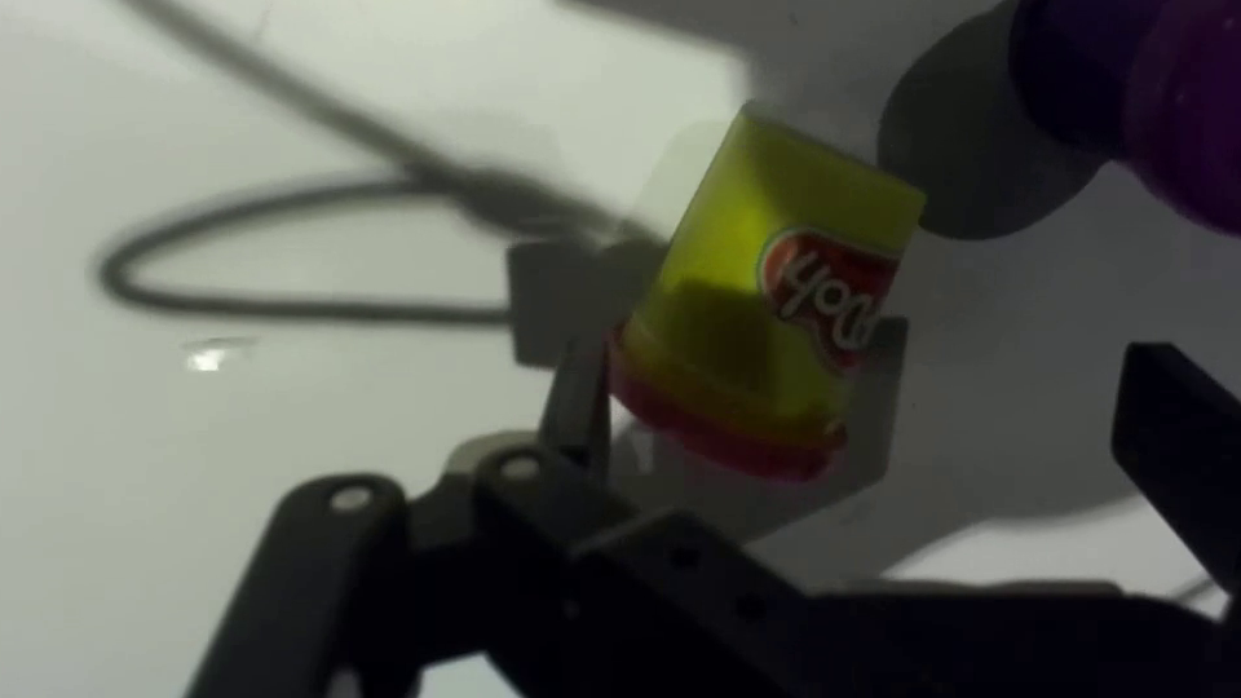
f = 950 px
What's the physical length of the yellow tub, in inches? Roughly is fine. 2 inches
Is the yellow tub more than 2 inches in width? No
Give the depth of the yellow tub relative to the camera. Use inches. Roughly is fine. 6 inches
